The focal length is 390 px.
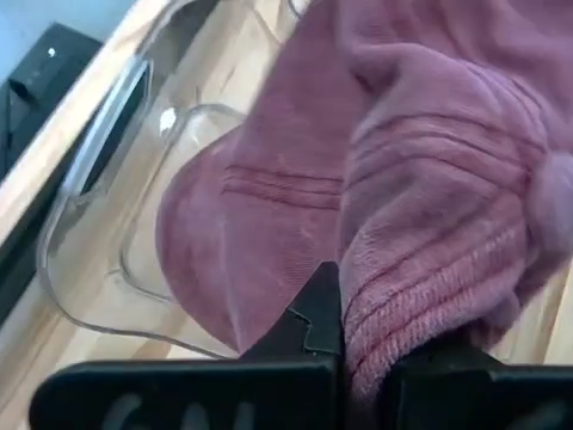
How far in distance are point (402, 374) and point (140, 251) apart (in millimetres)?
235

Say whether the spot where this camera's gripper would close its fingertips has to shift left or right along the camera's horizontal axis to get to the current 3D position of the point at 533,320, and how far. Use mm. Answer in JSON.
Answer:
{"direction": "right", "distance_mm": 209}

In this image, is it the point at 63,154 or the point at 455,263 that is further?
the point at 63,154

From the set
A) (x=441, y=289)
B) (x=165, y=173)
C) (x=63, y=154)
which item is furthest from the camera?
(x=165, y=173)

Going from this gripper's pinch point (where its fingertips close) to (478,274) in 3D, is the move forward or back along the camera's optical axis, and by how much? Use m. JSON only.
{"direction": "back", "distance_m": 0.039}

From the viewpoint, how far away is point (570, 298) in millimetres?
353

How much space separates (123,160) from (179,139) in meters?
0.039

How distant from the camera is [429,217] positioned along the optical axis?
74 mm

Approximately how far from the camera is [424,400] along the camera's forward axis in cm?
4.9

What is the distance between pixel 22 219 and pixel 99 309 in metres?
0.070

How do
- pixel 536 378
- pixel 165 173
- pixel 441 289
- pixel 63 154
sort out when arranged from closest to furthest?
pixel 536 378 < pixel 441 289 < pixel 63 154 < pixel 165 173

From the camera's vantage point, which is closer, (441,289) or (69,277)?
(441,289)

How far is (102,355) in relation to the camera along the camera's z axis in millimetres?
250

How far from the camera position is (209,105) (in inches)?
11.25

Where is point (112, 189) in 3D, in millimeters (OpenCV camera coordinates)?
(-113, -17, 261)

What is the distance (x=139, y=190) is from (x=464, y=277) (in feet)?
0.781

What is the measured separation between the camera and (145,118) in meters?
0.270

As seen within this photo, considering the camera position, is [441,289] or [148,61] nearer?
[441,289]

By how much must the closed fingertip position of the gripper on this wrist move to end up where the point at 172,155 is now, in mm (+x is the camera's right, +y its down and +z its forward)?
(-97, -61, 166)

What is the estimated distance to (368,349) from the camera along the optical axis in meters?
0.065

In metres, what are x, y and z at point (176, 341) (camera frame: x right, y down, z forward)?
(-0.072, 0.083, 0.260)

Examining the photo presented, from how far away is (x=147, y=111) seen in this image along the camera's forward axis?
0.270 meters

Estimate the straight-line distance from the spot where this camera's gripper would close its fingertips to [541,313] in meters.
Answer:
0.329

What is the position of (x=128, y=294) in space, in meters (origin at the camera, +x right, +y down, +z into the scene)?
(-0.102, 0.051, 0.257)

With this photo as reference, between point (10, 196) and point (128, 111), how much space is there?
0.084 m

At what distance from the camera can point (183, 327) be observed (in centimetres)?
26.3

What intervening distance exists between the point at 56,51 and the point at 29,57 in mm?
38
